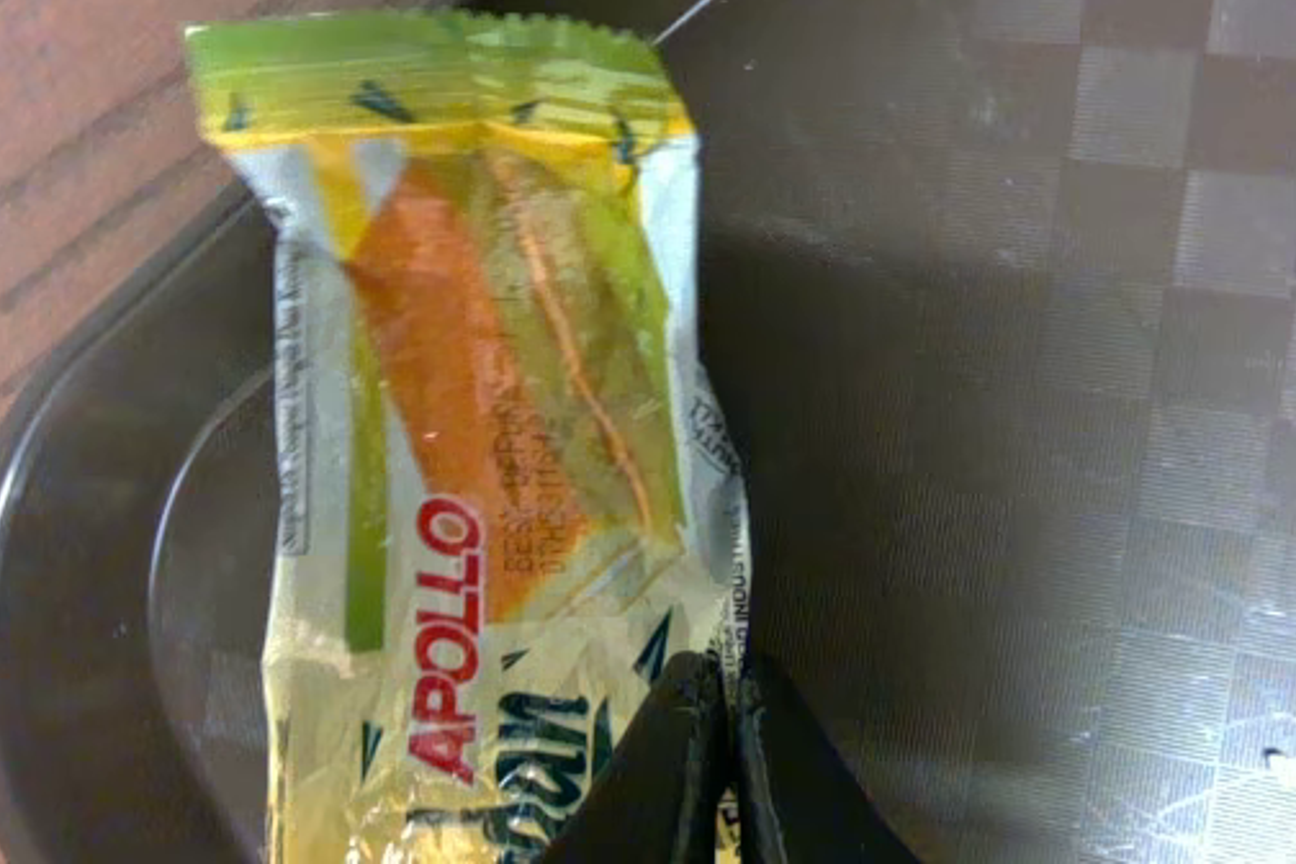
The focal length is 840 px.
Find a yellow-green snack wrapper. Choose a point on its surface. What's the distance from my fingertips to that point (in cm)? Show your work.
Where the fingertips would meet: pixel (707, 698), depth: about 9.5 cm
Yellow-green snack wrapper: pixel (461, 147), depth: about 8.5 cm
Forward = object depth - fingertip depth = 8.5 - 9.5 = -1.0 cm
Right of the fingertips: about -2.5 cm
Down from the fingertips: about -6.0 cm
Straight-line distance = sqrt(forward^2 + right^2 + down^2) = sqrt((-1.0)^2 + (-2.5)^2 + (-6.0)^2) = 6.6 cm
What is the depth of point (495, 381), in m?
0.090
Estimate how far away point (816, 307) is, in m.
0.099
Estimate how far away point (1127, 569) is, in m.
0.092
